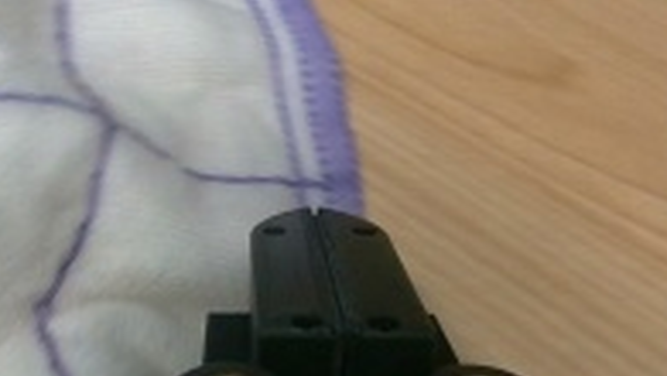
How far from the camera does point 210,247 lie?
0.096 m

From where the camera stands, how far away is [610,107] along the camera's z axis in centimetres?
14.5

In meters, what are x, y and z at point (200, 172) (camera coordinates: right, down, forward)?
(-0.019, -0.002, 0.104)

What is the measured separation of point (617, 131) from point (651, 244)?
0.074ft

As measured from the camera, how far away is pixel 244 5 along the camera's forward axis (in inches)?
5.63

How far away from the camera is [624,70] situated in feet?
0.492

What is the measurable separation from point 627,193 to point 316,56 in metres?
0.059

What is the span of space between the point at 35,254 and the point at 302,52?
0.066 meters

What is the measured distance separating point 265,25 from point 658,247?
7.9cm

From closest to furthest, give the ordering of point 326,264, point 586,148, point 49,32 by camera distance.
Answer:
1. point 326,264
2. point 49,32
3. point 586,148

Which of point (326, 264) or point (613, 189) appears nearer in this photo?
point (326, 264)

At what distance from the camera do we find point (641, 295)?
12.6 cm

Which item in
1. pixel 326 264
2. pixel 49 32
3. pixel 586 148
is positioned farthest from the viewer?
pixel 586 148

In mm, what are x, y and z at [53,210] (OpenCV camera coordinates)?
(-38, 3, 96)

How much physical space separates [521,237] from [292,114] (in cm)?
4.4

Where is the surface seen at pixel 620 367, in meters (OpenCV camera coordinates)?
(0.044, 0.028, 0.119)

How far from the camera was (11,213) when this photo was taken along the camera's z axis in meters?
0.094

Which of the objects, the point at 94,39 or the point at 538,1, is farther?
the point at 538,1

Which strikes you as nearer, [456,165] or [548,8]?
[456,165]

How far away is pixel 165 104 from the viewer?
118 millimetres

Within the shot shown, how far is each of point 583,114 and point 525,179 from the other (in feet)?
0.064

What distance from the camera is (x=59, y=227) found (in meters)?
0.095

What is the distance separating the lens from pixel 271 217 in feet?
0.331
